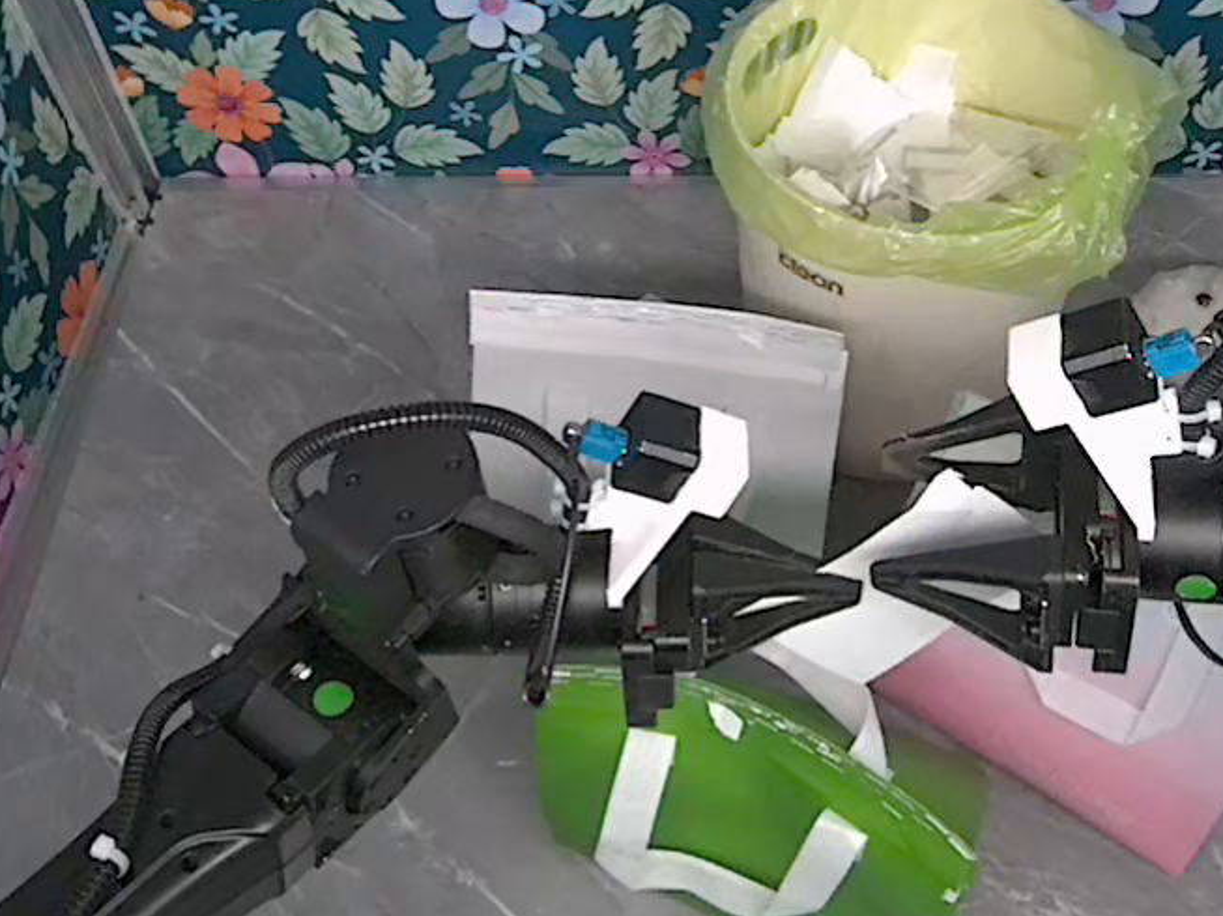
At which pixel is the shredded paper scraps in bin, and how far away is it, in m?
(904, 141), 1.018 m
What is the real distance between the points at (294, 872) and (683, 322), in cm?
39.2
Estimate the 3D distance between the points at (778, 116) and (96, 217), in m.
0.65
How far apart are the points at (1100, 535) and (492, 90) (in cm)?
81.0
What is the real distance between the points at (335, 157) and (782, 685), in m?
0.71
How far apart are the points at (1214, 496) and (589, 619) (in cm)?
25.4
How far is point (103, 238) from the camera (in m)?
1.23
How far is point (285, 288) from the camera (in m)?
1.15
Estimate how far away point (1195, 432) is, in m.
0.51
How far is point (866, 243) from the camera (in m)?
0.80
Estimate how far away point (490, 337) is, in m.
0.83
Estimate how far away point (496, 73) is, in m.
1.17
